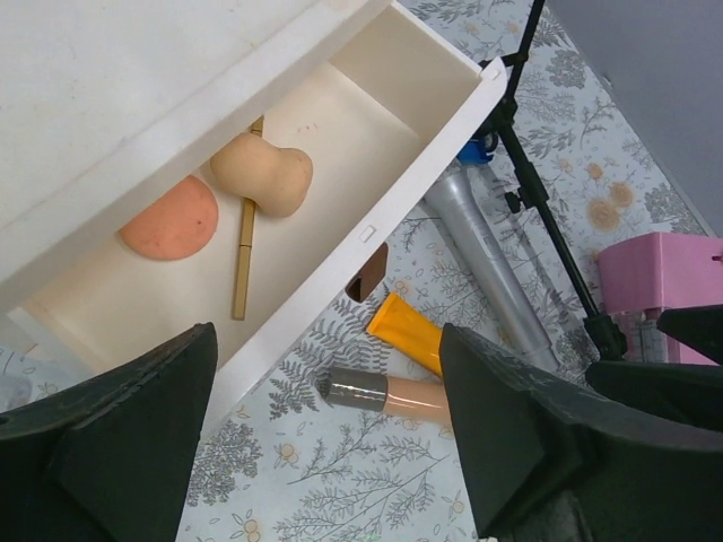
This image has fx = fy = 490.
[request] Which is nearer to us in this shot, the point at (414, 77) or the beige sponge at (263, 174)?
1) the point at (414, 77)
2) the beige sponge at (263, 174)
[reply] 2) the beige sponge at (263, 174)
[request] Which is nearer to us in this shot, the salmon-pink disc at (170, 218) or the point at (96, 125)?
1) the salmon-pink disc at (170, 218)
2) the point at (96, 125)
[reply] 2) the point at (96, 125)
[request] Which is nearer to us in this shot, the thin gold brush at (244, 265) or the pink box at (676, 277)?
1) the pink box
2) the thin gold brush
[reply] 2) the thin gold brush
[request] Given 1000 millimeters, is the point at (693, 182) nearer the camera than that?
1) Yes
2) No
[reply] 1) Yes
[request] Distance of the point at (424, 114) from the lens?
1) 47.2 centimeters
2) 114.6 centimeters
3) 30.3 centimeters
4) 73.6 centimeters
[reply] 3) 30.3 centimeters
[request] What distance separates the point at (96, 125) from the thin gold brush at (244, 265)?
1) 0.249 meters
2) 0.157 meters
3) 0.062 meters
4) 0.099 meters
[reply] 4) 0.099 meters
